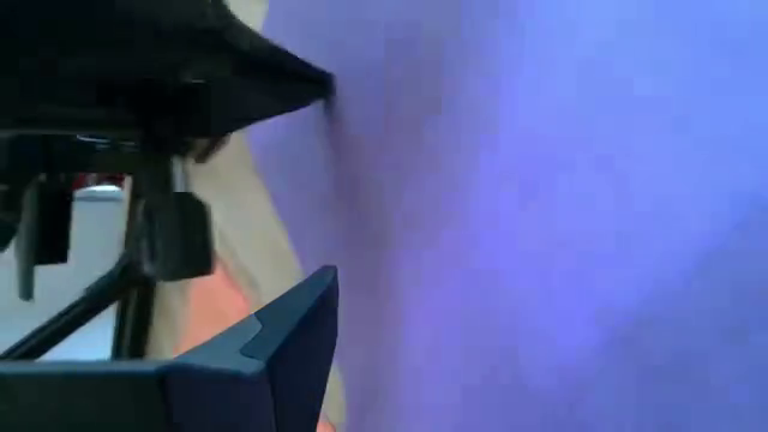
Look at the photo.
[INFO] the purple sheet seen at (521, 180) lateral side vs the fingertips: right
